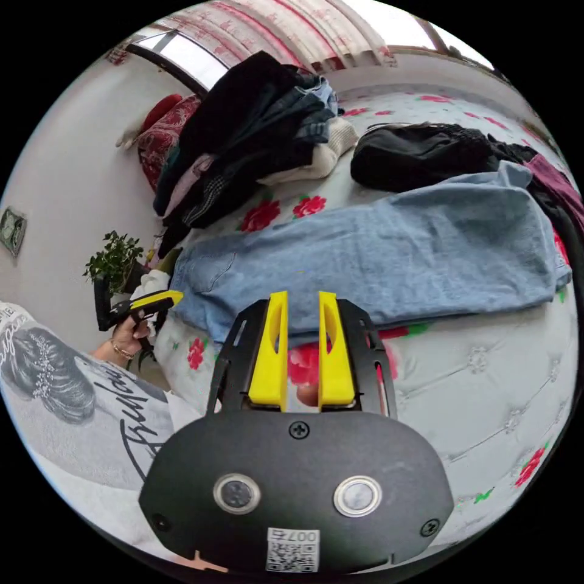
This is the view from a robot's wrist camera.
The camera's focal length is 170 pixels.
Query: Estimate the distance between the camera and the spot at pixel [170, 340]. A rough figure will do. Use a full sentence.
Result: The spot at pixel [170, 340] is at a depth of 46 centimetres.
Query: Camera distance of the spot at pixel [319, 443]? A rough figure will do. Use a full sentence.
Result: The distance between the lens and the spot at pixel [319, 443] is 4 centimetres.
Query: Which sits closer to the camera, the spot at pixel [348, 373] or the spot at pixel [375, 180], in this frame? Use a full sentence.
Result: Of the spot at pixel [348, 373] and the spot at pixel [375, 180], the one in front from the camera's view is the spot at pixel [348, 373].
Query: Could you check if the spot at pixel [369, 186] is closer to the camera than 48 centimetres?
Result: Yes.
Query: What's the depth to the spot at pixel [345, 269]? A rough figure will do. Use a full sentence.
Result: In camera coordinates, the spot at pixel [345, 269] has a depth of 23 centimetres.
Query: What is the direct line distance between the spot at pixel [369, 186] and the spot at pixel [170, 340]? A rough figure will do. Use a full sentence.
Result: The estimated distance from the spot at pixel [170, 340] to the spot at pixel [369, 186] is 67 centimetres.
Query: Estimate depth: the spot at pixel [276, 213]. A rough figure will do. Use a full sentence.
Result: The spot at pixel [276, 213] has a depth from the camera of 39 centimetres.
